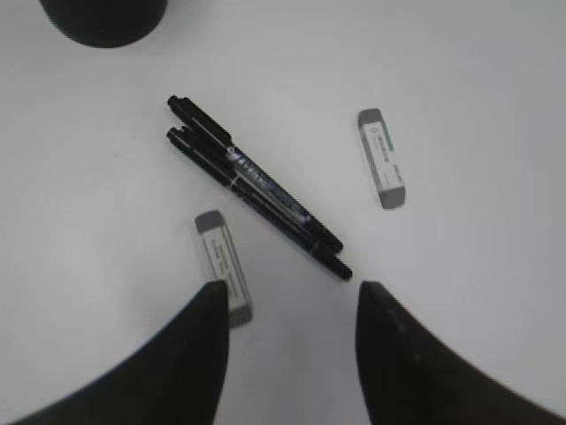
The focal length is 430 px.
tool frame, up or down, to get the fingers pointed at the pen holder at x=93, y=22 Up.
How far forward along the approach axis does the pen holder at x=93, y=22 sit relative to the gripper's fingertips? 169 millimeters.
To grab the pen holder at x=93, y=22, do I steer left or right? Left.
